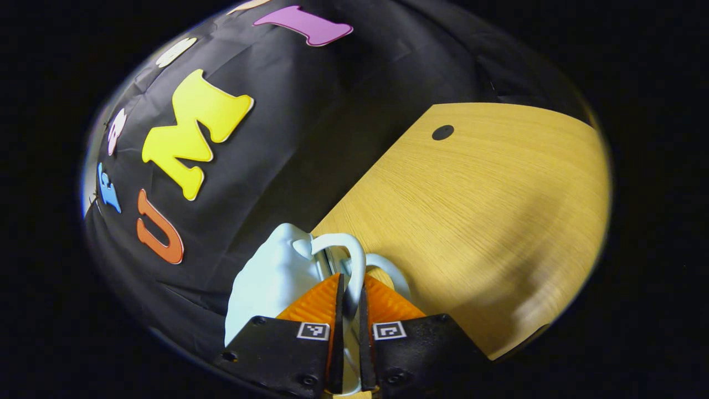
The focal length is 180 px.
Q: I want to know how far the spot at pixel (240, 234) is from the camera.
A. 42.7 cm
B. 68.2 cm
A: A
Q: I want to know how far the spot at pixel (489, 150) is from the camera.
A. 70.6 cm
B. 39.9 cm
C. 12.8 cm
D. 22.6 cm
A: D
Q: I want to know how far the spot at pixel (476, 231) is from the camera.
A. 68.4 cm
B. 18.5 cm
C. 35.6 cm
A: B
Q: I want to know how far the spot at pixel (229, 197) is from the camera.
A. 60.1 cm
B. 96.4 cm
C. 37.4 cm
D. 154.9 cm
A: C
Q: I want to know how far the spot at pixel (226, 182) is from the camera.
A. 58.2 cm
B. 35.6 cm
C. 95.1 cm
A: B
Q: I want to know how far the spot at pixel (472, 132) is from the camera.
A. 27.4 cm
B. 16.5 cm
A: A
